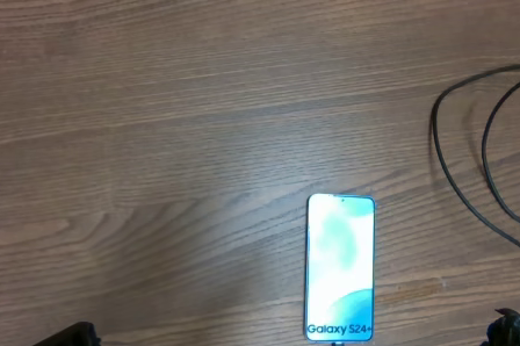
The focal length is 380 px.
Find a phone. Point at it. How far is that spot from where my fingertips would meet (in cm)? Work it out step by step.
Where the fingertips would meet: at (279, 343), depth ≈ 9.5 cm
Phone: at (340, 278), depth ≈ 41.1 cm
Forward = object depth - fingertip depth = 41.1 - 9.5 = 31.6 cm
Right of the fingertips ≈ 6.4 cm
Down from the fingertips ≈ 4.1 cm
Straight-line distance = sqrt(forward^2 + right^2 + down^2) = sqrt(31.6^2 + 6.4^2 + 4.1^2) = 32.5 cm
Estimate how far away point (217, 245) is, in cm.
40.3
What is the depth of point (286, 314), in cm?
40.7
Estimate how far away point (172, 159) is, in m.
0.404
